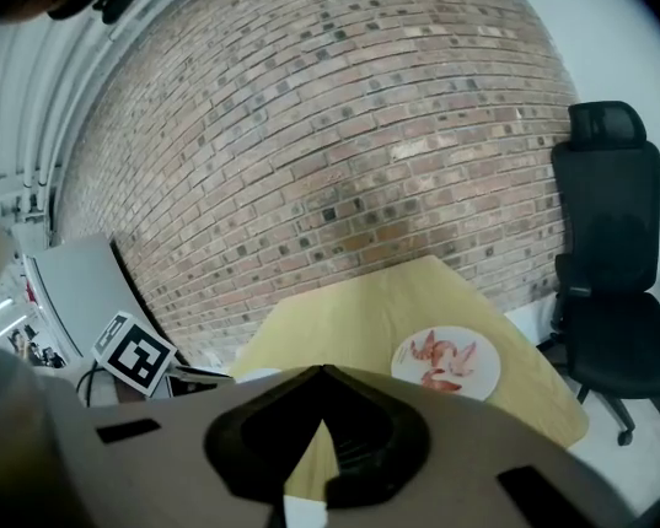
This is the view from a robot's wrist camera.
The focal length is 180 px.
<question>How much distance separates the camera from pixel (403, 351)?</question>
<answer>Close to 27.5 cm.</answer>
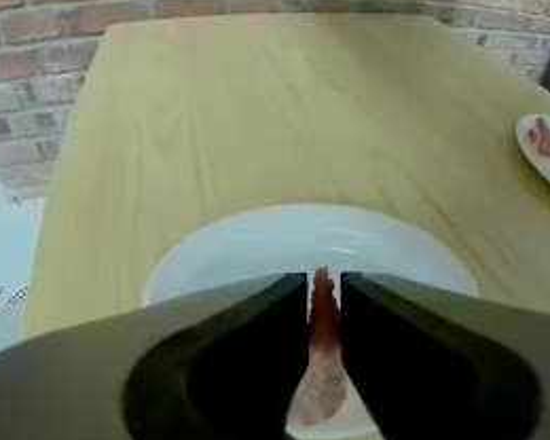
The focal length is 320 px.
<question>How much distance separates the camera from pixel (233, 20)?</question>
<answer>Close to 42.8 cm.</answer>
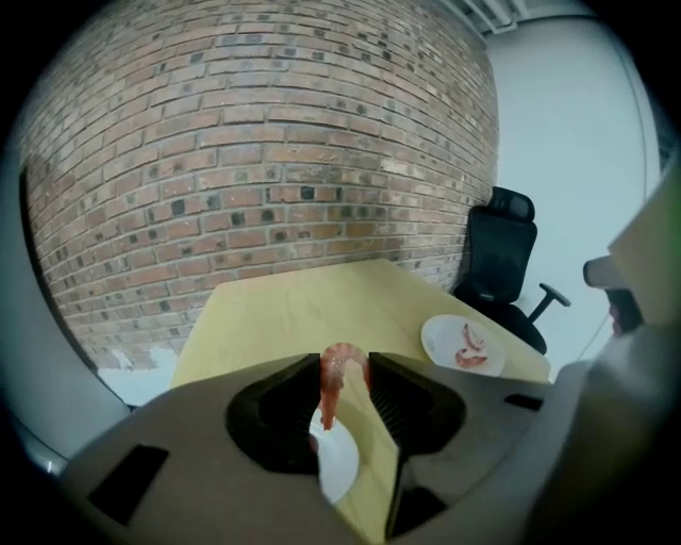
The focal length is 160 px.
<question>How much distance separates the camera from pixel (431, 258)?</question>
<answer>Close to 80.0 cm.</answer>
